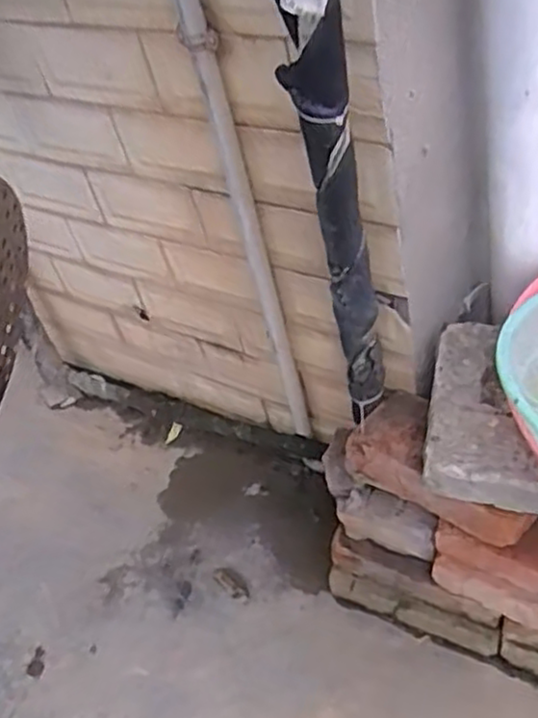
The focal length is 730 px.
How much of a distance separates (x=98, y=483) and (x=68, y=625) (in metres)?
0.25

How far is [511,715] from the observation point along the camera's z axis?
88.9 centimetres

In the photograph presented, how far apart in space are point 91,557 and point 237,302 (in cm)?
48.0

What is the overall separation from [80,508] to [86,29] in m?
0.76

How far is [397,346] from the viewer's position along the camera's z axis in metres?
0.91

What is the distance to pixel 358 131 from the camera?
71.0 centimetres

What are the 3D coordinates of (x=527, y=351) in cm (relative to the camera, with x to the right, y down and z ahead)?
(29.7, -0.9, 80.6)

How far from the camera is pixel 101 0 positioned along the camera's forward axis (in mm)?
789

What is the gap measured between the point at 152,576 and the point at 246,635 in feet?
0.61

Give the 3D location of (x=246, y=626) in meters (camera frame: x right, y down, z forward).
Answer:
(-0.028, 0.370, 1.030)

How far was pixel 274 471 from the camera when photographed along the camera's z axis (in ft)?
3.99

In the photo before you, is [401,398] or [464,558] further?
[401,398]

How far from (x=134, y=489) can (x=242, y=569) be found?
262 millimetres

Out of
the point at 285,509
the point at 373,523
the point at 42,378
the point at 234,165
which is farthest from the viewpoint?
the point at 42,378

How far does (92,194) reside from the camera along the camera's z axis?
104.9 cm

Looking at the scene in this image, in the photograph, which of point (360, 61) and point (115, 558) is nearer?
point (360, 61)

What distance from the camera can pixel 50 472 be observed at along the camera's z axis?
1335mm

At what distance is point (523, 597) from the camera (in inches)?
32.40

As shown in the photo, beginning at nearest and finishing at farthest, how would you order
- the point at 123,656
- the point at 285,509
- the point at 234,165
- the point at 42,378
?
the point at 234,165, the point at 123,656, the point at 285,509, the point at 42,378

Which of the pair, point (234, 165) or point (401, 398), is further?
point (401, 398)

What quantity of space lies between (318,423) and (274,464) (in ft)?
0.47

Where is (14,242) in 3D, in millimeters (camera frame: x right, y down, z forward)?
(-216, -102, 644)

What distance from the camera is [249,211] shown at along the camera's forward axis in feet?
2.86
